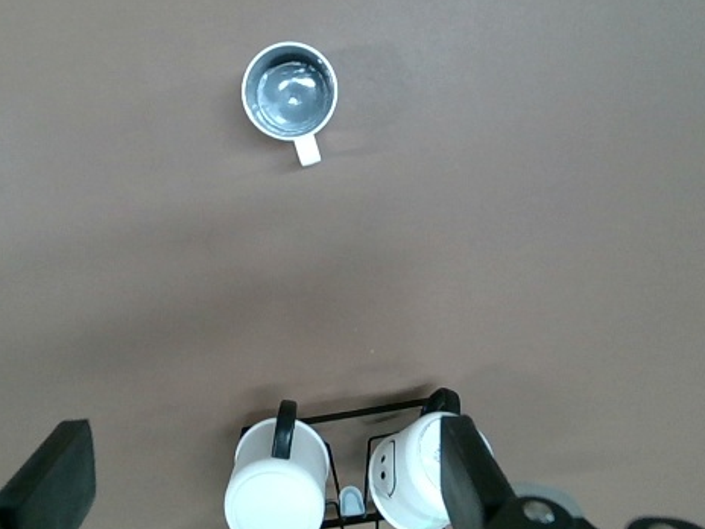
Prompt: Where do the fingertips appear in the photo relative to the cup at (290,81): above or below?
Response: Below.

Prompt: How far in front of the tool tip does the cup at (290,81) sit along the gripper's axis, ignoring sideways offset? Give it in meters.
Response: About 0.419 meters.

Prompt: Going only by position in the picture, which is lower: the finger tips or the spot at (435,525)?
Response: The spot at (435,525).

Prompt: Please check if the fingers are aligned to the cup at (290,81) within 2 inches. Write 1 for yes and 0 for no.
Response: 0

